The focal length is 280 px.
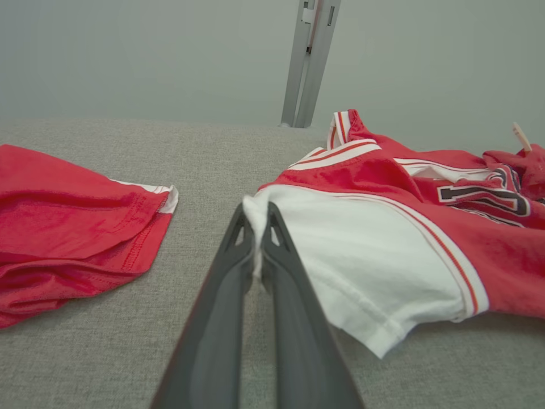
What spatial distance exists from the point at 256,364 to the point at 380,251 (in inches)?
3.45

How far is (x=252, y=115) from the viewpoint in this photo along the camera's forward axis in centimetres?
68.8

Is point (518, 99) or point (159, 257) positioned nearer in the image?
point (159, 257)

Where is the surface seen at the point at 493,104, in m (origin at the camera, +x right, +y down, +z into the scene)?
(0.567, -0.258, 0.740)

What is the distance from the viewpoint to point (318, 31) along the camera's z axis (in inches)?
22.92

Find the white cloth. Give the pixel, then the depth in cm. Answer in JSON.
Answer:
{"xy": [368, 267], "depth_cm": 13.4}

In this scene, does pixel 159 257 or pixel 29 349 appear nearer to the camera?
pixel 29 349

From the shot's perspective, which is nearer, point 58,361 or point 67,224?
point 58,361

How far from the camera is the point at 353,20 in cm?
57.6

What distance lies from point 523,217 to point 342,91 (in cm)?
53.5

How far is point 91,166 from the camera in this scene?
10.06 inches

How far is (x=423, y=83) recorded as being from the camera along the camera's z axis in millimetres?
681

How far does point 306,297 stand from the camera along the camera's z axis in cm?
6.9

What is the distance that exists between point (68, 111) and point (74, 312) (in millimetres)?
665

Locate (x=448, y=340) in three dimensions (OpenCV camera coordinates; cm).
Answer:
(10.6, 8.2, 17.7)

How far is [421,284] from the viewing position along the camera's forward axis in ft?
0.459

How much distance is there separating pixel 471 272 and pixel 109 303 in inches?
7.99

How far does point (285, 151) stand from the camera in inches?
12.83
